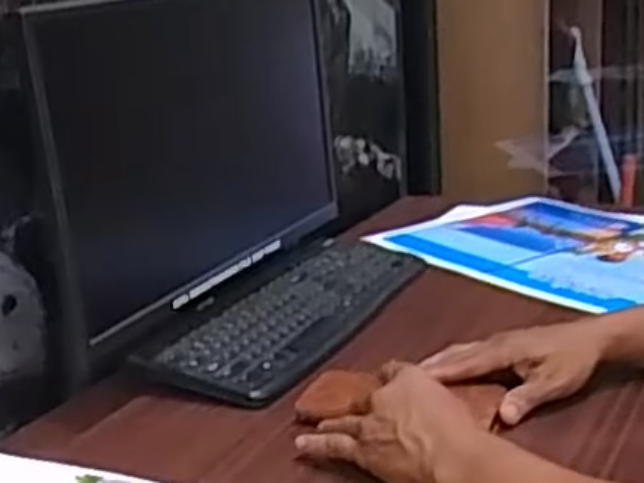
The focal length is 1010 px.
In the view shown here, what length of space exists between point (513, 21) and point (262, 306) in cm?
83.9

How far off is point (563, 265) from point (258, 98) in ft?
1.388

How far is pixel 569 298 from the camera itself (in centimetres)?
112.0

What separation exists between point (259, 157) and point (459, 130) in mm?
668

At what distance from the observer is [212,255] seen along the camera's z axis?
112.7 centimetres

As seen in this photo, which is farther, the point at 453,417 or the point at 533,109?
the point at 533,109

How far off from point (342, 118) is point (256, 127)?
1.341 ft

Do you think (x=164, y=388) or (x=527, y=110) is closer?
(x=164, y=388)

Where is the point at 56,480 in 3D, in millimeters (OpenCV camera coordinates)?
(-211, 189, 783)

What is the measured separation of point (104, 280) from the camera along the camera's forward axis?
1015mm

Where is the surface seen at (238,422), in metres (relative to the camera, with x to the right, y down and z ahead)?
(-0.075, 0.163, 0.900)

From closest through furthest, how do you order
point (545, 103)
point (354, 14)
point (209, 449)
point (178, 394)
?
point (209, 449) → point (178, 394) → point (354, 14) → point (545, 103)

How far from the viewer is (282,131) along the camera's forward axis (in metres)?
1.200

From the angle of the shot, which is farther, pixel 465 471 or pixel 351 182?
pixel 351 182

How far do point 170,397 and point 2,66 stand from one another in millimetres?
339

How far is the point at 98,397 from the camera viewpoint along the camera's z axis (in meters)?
0.969

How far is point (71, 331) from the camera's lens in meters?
0.848

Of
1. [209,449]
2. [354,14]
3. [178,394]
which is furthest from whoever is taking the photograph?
[354,14]

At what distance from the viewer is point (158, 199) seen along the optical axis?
3.507 feet

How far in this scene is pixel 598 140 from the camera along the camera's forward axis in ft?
6.773

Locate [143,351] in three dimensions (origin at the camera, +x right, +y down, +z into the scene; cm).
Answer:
(-17.7, 10.9, 99.3)

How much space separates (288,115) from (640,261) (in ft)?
1.529

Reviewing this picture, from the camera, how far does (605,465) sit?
763mm
